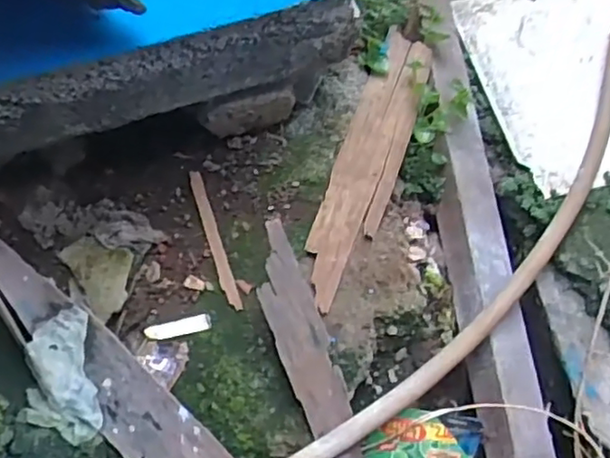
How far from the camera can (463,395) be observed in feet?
2.13

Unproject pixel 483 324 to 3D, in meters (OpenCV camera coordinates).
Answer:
(0.168, 0.090, 0.602)

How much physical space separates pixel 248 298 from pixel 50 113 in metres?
0.24

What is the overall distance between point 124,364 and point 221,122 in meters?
0.25

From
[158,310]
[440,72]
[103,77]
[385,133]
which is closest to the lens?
[103,77]

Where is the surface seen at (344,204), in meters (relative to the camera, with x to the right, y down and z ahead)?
(0.039, -0.024, 0.629)

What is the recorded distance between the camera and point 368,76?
70.0 cm

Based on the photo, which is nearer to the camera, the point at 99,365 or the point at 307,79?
the point at 99,365

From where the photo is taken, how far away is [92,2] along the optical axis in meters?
0.53

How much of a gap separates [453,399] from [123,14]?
48.3 cm

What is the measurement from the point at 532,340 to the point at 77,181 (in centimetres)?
48.9

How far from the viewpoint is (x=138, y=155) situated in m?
0.67

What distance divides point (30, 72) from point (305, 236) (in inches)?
11.00

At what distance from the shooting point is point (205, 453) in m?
0.55

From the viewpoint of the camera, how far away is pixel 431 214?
702 millimetres

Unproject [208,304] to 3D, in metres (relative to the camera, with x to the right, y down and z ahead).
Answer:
(-0.090, 0.071, 0.600)

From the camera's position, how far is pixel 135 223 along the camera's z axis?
628mm

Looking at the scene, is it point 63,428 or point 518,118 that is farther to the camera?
point 518,118

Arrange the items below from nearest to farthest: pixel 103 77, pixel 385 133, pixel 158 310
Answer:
pixel 103 77 → pixel 158 310 → pixel 385 133

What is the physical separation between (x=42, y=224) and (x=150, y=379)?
0.626ft

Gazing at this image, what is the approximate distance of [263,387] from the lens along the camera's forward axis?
572 mm

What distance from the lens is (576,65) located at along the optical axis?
74.7 cm
